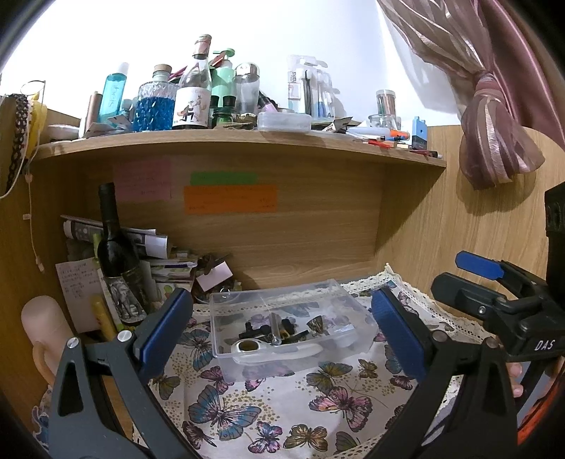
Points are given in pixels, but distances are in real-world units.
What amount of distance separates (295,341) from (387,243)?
38.7cm

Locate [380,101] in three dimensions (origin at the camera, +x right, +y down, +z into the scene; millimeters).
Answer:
(254, -330, 453)

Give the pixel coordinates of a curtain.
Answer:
(494, 117)

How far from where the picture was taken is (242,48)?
38.6 centimetres

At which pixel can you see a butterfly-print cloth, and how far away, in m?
(247, 406), 0.219 m

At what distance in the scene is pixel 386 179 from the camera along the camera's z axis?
0.558m

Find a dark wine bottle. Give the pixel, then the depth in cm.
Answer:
[117,254], 24.7 cm

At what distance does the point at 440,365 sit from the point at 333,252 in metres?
0.543

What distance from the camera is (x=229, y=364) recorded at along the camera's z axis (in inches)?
9.60

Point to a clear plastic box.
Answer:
(353, 314)

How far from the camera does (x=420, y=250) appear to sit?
17.91 inches

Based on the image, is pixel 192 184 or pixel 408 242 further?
pixel 408 242

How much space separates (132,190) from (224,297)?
0.994 feet

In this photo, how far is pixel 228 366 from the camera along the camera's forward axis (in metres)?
0.244

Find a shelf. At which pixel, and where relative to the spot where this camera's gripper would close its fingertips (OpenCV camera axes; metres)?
(247,138), offset (-0.041, -0.141, 0.110)

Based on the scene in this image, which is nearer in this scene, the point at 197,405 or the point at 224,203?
the point at 197,405

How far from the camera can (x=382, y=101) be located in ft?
1.470

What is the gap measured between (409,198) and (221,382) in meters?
0.561

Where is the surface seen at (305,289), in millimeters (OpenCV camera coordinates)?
(46, 124, 430)

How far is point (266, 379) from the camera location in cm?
27.0

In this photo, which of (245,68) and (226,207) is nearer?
(245,68)

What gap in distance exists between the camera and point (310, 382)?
26.6cm
